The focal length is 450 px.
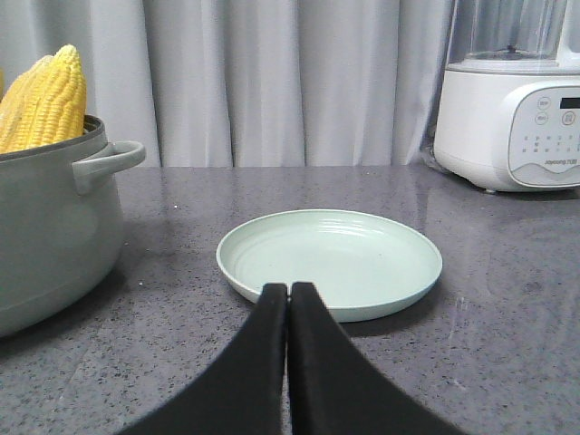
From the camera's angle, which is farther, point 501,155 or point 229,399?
point 501,155

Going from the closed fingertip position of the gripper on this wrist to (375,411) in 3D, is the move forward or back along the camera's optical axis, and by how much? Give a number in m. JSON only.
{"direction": "back", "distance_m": 0.056}

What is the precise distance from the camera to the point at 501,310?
0.369 m

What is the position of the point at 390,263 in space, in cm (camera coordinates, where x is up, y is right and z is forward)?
(-5.5, 9.4, 42.5)

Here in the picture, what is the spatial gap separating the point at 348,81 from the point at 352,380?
0.743 meters

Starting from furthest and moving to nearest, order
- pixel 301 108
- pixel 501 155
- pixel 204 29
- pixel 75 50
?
pixel 301 108, pixel 204 29, pixel 501 155, pixel 75 50

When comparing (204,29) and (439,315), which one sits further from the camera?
(204,29)

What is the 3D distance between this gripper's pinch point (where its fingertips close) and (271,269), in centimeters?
30.2

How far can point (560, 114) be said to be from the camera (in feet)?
1.905

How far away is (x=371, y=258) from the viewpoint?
438mm

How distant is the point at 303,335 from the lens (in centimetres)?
9.0

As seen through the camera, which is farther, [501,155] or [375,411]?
[501,155]

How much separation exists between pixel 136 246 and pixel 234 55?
398mm

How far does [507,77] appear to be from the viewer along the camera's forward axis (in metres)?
0.589

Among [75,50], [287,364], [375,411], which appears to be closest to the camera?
[375,411]

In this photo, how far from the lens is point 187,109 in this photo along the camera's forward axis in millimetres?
778

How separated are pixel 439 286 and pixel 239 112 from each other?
49.8 centimetres

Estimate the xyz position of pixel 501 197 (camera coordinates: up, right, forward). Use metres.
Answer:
(0.011, 0.298, 0.639)

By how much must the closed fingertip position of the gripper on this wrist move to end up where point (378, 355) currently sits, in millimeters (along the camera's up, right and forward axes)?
(-75, 61, 194)

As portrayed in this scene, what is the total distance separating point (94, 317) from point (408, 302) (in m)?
0.244

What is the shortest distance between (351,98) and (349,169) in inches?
4.88

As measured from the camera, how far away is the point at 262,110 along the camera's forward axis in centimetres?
78.3

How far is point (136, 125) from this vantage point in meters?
0.763

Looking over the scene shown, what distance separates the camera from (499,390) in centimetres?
28.5

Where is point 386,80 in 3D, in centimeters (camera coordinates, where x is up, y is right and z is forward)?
(21.1, 16.3, 76.1)

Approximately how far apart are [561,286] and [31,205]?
17.05 inches

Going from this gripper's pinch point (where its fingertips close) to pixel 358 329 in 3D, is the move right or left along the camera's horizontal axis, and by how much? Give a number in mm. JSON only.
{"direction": "right", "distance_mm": 52}
